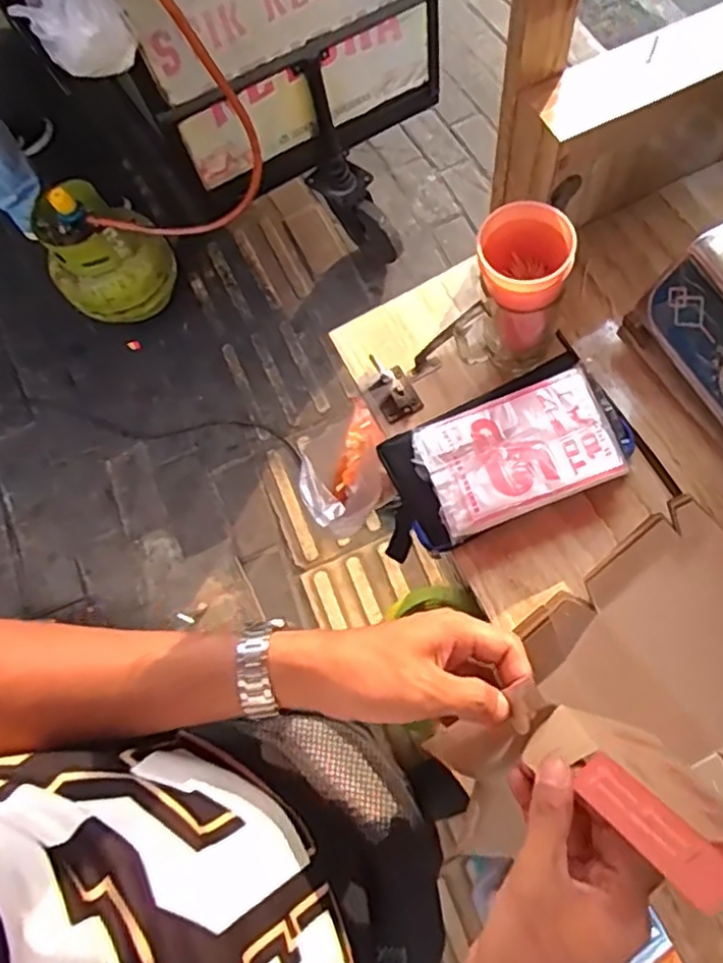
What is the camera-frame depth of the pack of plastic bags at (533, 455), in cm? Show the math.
Opposite edges: (434, 492), (609, 420)
True size parallel to the image plane ≈ 16.6 cm
Apparent size = √((609 − 434)² + (492 − 420)²) = 189 px
Focal length ≈ 660 px
Distance from the camera = focal length × true size / apparent size = 660 × 16.6 / 189 = 58.0 cm
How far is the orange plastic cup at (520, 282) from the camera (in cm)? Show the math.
Opposite edges: (516, 201), (534, 358)
True size parallel to the image plane ≈ 13.2 cm
Apparent size = √((534 − 516)² + (358 − 201)²) = 158 px
Distance from the camera = focal length × true size / apparent size = 660 × 13.2 / 158 = 55.1 cm
